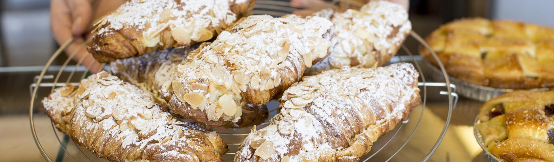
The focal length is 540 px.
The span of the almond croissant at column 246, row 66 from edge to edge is sixty-five millimetres.
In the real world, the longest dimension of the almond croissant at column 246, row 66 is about one hundred forty-five millimetres.
